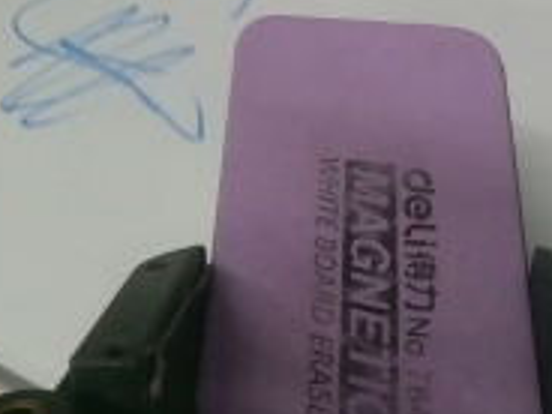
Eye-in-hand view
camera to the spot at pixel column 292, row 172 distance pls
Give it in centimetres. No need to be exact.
10 cm

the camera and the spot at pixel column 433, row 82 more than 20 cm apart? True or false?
False

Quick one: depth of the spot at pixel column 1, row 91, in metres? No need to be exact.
0.27 m

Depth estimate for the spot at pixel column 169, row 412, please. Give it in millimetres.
72 mm

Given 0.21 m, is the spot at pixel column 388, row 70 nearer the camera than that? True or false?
True

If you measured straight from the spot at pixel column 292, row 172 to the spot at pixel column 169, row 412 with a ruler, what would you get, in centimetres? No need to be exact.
4 cm

